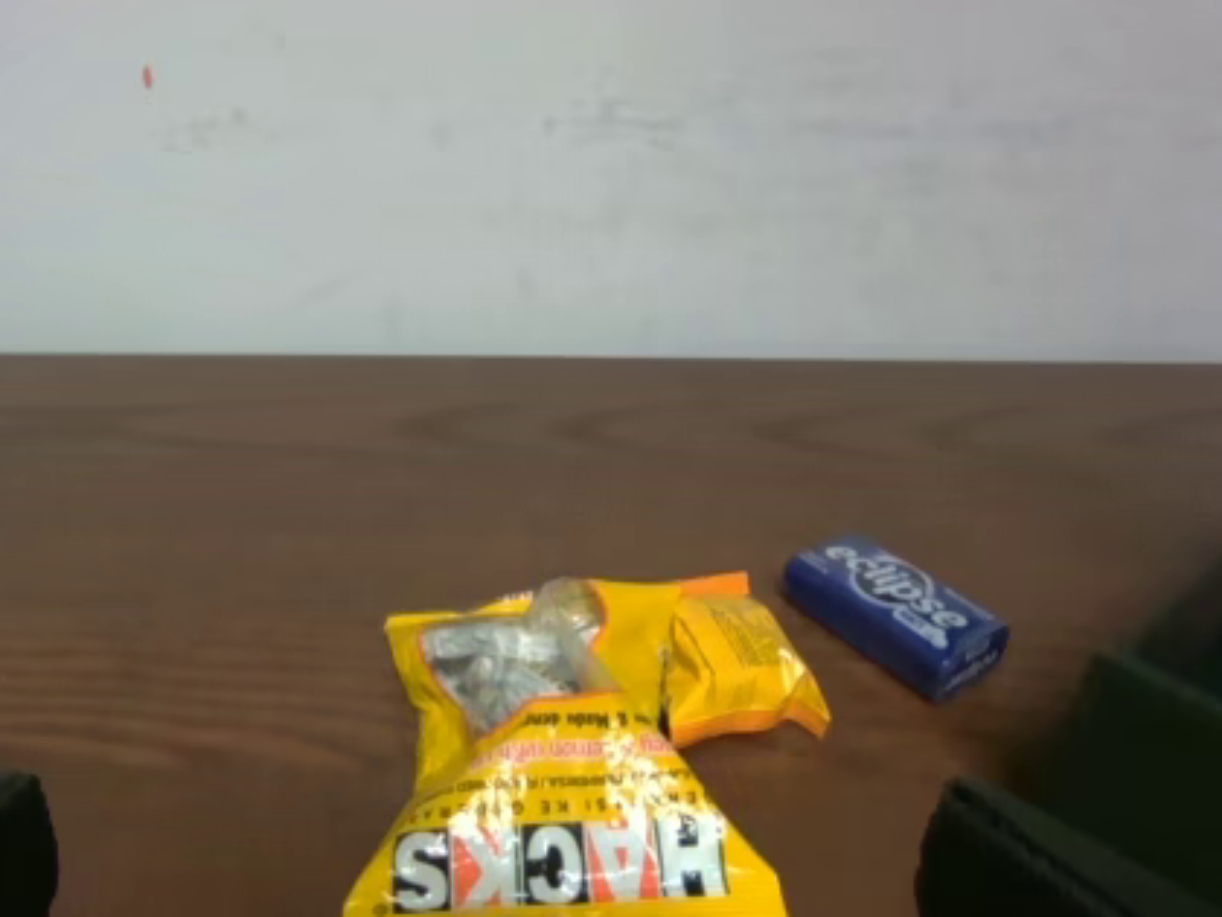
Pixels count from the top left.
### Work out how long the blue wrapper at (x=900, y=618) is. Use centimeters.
approx. 7.8 cm

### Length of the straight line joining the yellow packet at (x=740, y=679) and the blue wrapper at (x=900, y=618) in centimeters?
approx. 7.7 cm

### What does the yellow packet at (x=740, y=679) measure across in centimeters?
approx. 4.6 cm

